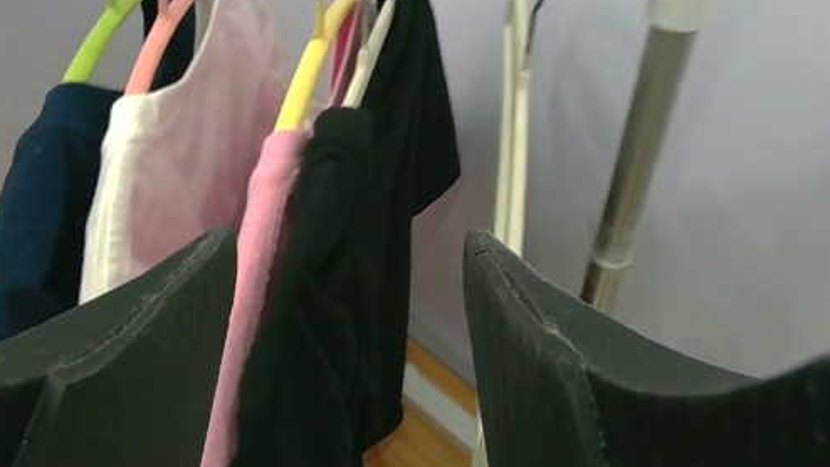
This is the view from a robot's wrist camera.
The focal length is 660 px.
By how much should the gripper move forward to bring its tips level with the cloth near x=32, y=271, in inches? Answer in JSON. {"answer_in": 2.2}
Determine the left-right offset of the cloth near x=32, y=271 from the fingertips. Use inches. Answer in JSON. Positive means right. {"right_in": -5.3}
